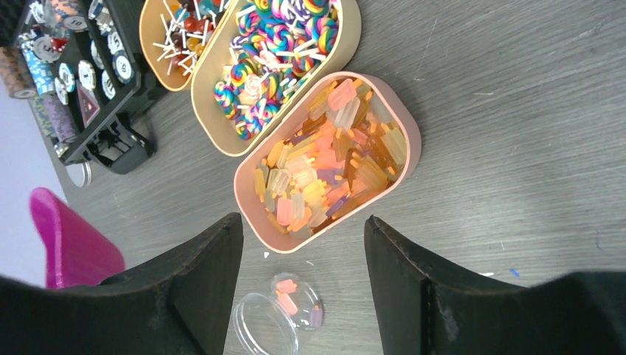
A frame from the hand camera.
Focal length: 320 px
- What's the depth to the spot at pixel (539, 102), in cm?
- From where the picture was taken, the spot at pixel (539, 102) is about 20.9 cm away.
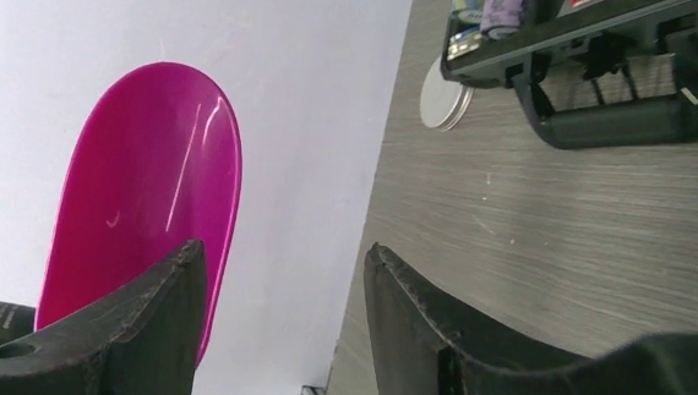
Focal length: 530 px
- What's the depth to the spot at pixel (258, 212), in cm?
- From where the picture was taken, the spot at pixel (258, 212) is about 72.6 cm away.
